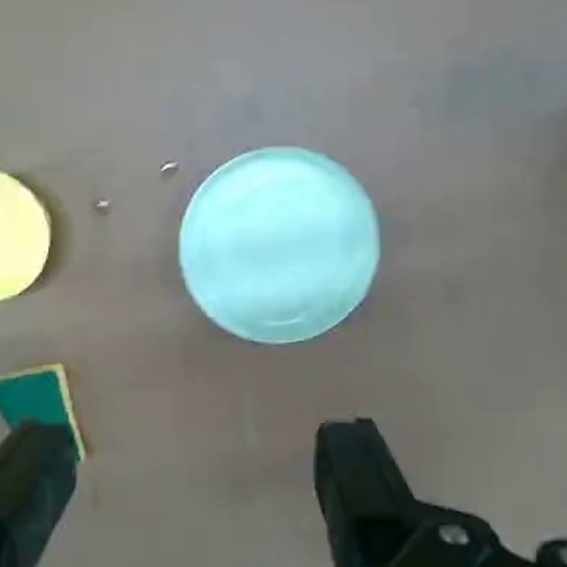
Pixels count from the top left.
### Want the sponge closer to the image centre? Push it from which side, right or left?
Left

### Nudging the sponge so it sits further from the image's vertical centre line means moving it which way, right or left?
Left

